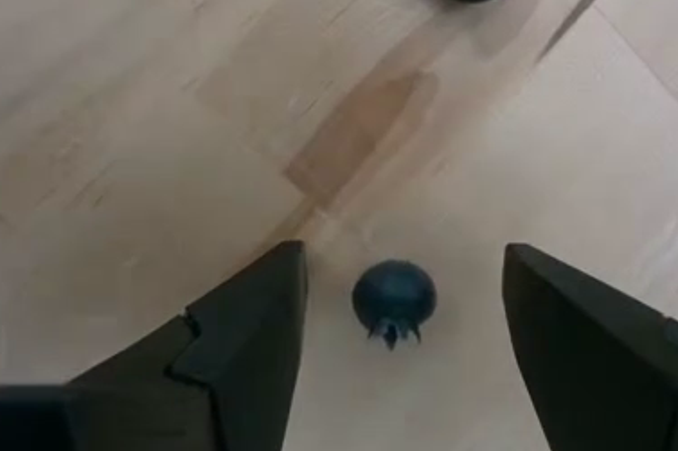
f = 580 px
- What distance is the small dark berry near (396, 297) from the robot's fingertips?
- 0.6 cm
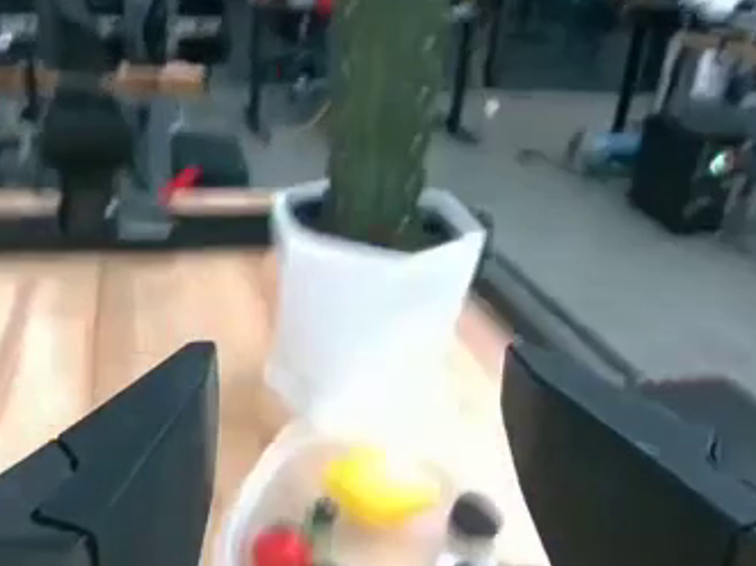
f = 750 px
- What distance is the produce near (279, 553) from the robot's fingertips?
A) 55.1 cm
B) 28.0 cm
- B
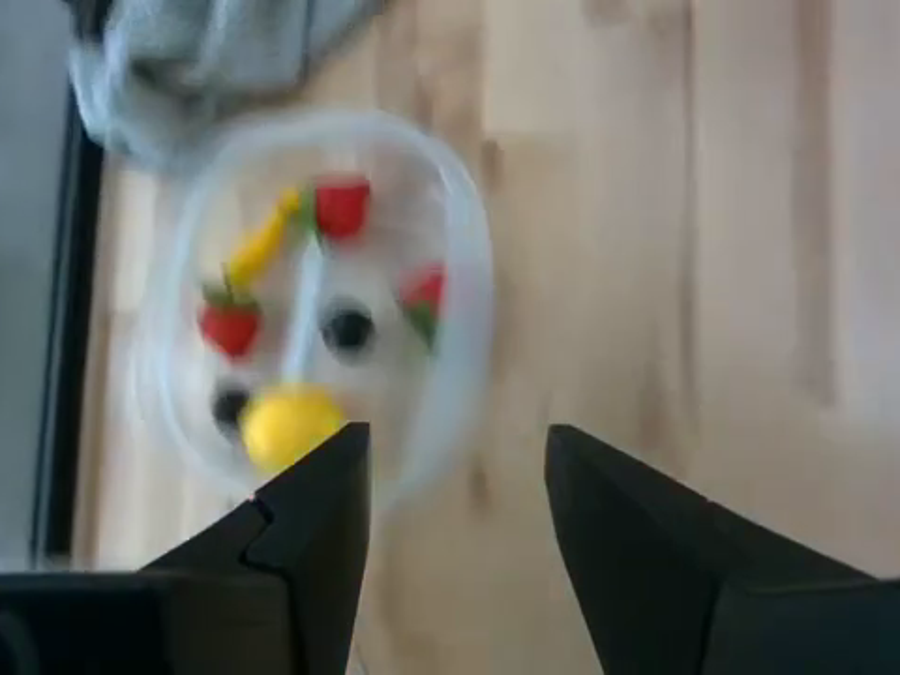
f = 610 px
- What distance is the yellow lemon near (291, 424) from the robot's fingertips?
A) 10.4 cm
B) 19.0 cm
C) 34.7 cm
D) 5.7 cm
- B
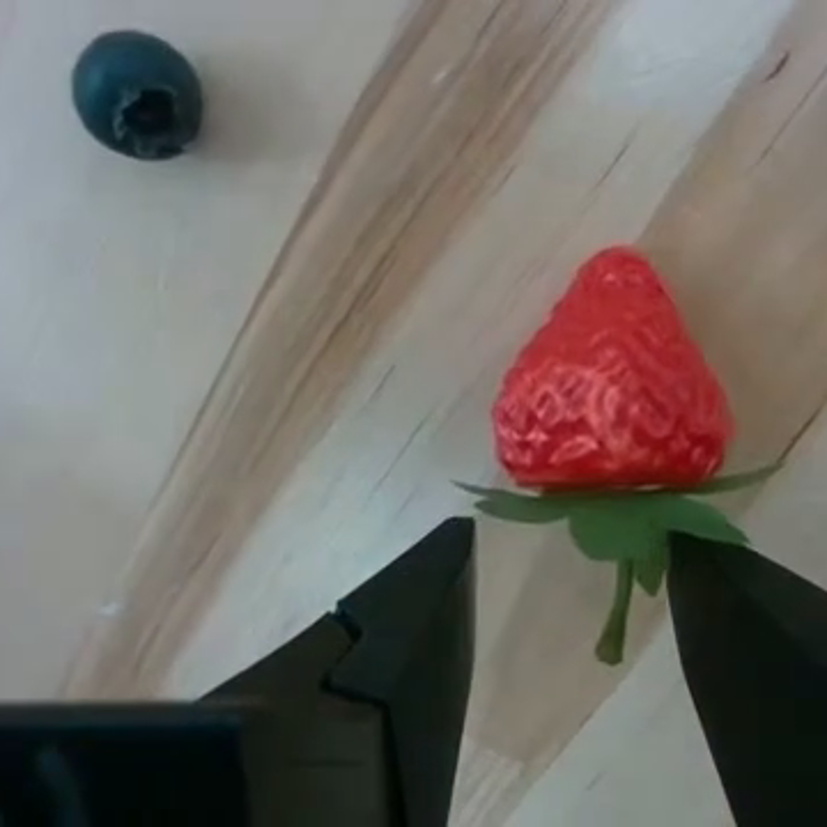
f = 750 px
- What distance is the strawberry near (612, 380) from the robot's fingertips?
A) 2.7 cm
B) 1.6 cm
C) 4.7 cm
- A
